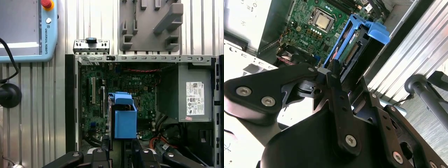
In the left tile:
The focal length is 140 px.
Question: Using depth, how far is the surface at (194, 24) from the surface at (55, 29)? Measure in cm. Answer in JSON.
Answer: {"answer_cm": 47.4}

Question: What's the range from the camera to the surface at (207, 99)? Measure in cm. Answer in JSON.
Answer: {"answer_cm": 32.1}

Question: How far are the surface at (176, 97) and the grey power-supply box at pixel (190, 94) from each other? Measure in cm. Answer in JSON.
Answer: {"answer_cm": 3.2}

